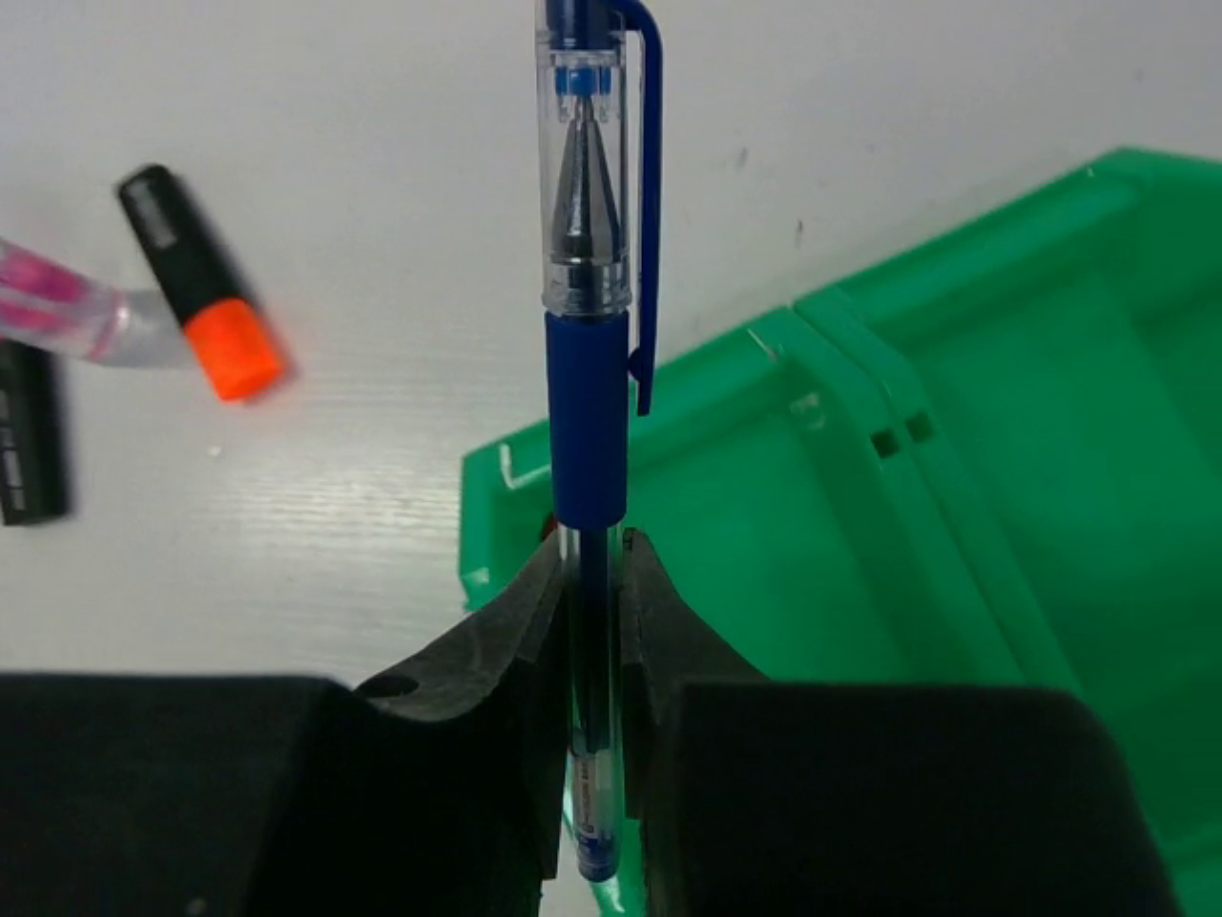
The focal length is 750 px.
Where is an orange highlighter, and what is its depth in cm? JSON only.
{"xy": [231, 342], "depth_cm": 28.2}
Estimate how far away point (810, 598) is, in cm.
26.2
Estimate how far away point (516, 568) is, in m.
0.213
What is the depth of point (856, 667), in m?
0.257
